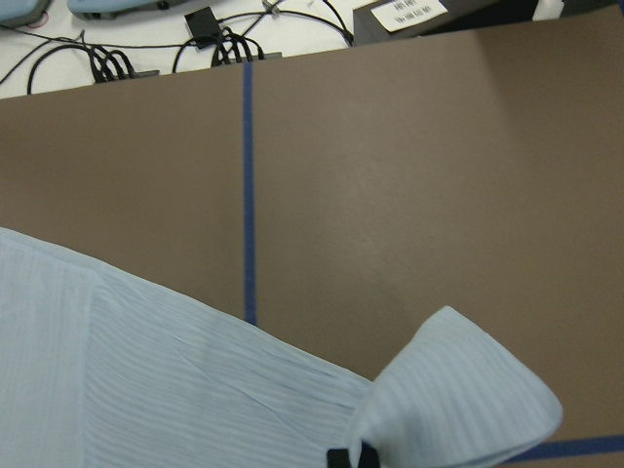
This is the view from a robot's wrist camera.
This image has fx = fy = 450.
Which one is closer to the lens, pixel (389, 20) or pixel (174, 362), in this image? Answer in a sentence.
Pixel (174, 362) is closer.
Tell me how far into the scene pixel (385, 195) sits, measured from the camera. Tell me briefly.
40.0 cm, roughly.
Identify whichever of pixel (513, 137) and pixel (15, 87) lies farther from the camera. Answer in a sentence.
Pixel (15, 87) is the farther one.
what is distance of pixel (292, 17) to the camera
Tell me briefly.
Close to 67.3 cm.
So how far away from us is pixel (395, 268) in this picture? Answer in a sentence.
It's 36.7 cm away.
